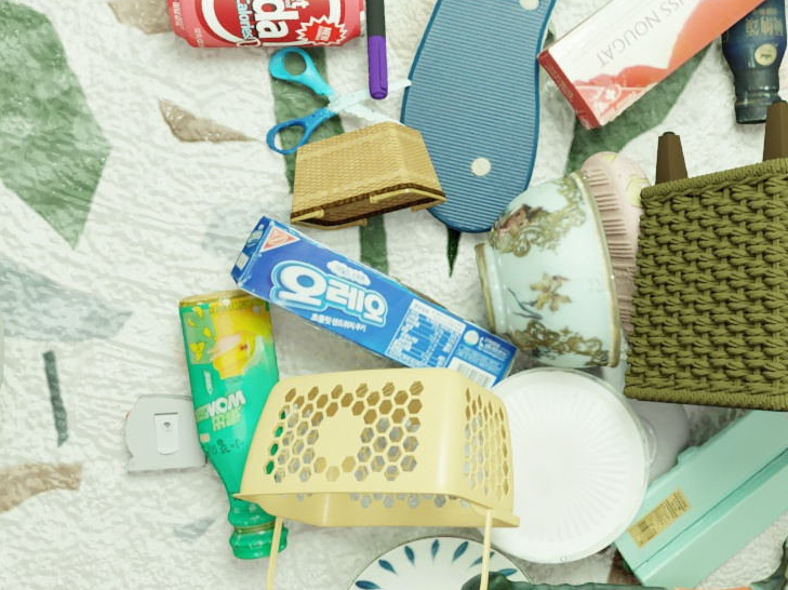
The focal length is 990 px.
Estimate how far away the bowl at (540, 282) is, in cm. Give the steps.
Endpoints: (538, 184), (579, 368)
Real size ≈ 14.9 cm
Apparent size = √((579 − 538)² + (368 − 184)²) = 189 px
Depth = focal length × real size ÷ apparent size = 990 × 14.9 ÷ 189 = 78.0 cm
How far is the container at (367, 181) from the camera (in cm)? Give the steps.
Endpoints: (290, 216), (439, 181)
Real size ≈ 12.0 cm
Apparent size = √((439 − 290)² + (216 − 181)²) = 153 px
Depth = focal length × real size ÷ apparent size = 990 × 12.0 ÷ 153 = 77.6 cm
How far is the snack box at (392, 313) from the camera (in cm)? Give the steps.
Endpoints: (243, 246), (508, 375)
Real size ≈ 23.2 cm
Apparent size = √((508 − 243)² + (375 − 246)²) = 295 px
Depth = focal length × real size ÷ apparent size = 990 × 23.2 ÷ 295 = 77.9 cm
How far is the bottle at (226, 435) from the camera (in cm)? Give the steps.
Endpoints: (222, 291), (260, 558)
Real size ≈ 21.3 cm
Apparent size = √((260 − 222)² + (558 − 291)²) = 270 px
Depth = focal length × real size ÷ apparent size = 990 × 21.3 ÷ 270 = 78.1 cm
